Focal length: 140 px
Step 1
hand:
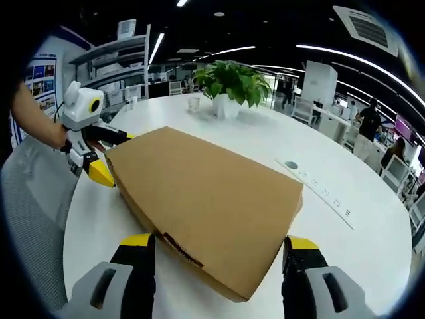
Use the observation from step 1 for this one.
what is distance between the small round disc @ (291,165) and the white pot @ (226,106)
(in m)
0.431 metres.
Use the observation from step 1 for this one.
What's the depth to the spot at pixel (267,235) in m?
0.099 metres.
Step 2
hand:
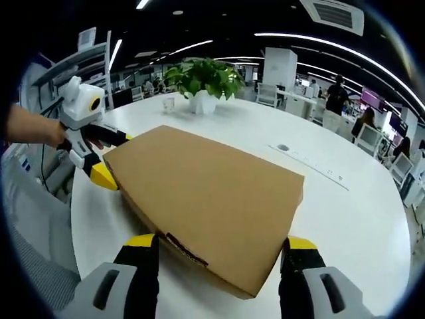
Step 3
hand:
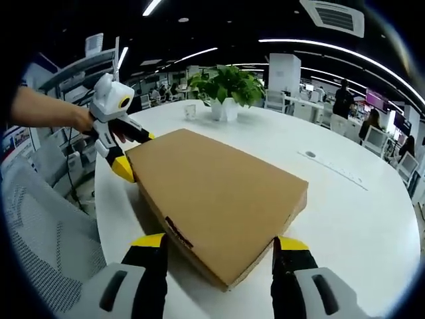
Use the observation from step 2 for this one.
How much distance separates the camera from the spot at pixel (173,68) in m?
0.526 metres.
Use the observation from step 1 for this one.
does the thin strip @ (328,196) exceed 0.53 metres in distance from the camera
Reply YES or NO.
NO.
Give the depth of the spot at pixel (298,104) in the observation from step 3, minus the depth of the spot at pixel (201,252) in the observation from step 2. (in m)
2.312 metres.
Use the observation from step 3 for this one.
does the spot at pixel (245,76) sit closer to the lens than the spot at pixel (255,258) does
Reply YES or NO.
NO.
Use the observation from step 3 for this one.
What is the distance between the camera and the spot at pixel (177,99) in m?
5.178 metres.
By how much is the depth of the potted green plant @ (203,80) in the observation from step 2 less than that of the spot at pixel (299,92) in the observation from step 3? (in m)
3.516 metres.
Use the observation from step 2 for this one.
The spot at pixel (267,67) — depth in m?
3.981 metres.
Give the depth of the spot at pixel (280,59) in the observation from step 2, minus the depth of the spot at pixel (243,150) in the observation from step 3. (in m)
3.089 metres.
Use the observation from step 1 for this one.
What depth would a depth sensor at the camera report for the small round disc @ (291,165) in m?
0.368 metres.
